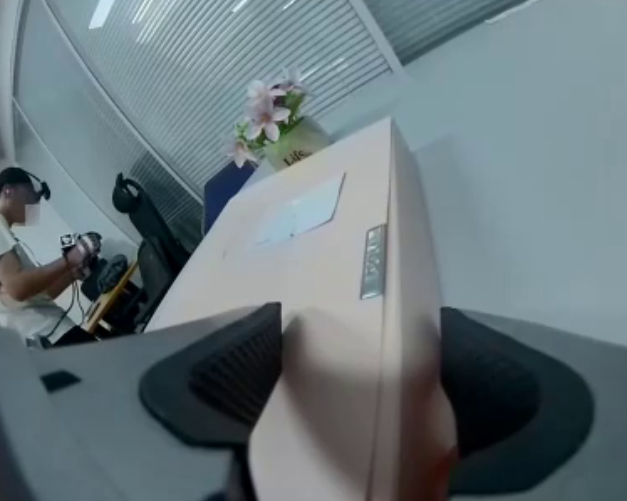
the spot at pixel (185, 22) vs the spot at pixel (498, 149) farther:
the spot at pixel (185, 22)
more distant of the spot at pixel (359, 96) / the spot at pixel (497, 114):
the spot at pixel (359, 96)
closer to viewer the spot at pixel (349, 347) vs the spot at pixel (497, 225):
the spot at pixel (349, 347)
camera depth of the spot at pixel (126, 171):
122.3 cm
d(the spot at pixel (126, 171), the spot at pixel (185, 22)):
93.7 cm
